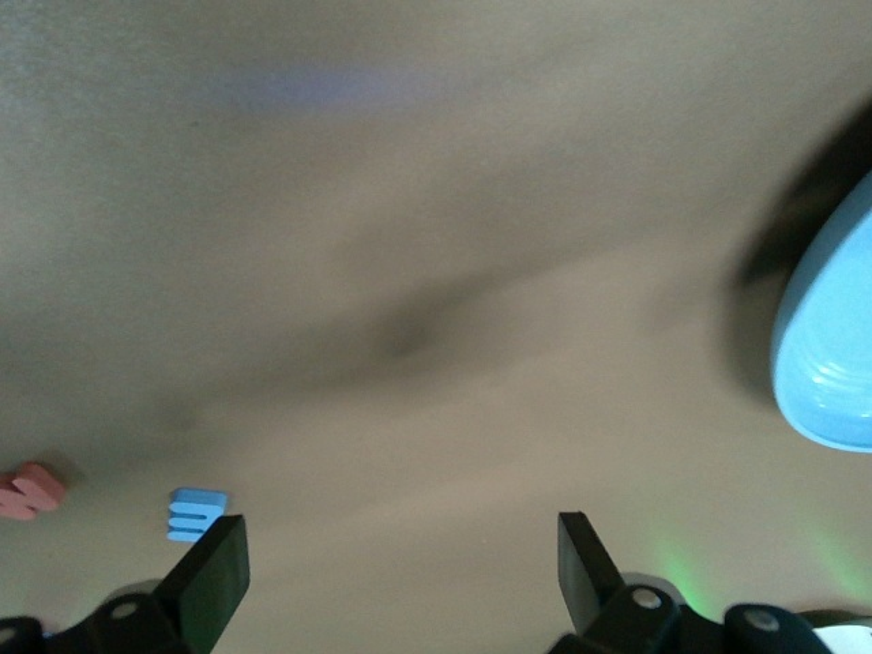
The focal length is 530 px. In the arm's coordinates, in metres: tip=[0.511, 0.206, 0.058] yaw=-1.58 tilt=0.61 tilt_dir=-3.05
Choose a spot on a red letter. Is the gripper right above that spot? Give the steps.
Red letter: pixel (27, 489)
Spot straight below the gripper: (398, 376)
Gap right in the image ≈ -0.161 m
Gap up in the image ≈ -0.044 m
Image right, in the arm's axes = (cos(yaw), sin(yaw)) = (cos(-1.58), sin(-1.58)) = (-0.009, -1.000)
Image up, in the arm's axes = (-sin(yaw), cos(yaw)) = (1.000, -0.009)
Move = gap right * image right + gap up * image up = -0.161 * (-0.009, -1.000) + (-0.044) * (1.000, -0.009) = (-0.043, 0.161) m
New position = tip + move = (0.511, 0.206) + (-0.043, 0.161) = (0.468, 0.367) m
Distance to move = sqrt((-0.043)^2 + 0.161^2) = 0.167 m
Lined up (within 0.02 m)? 0.167 >= 0.02, so no
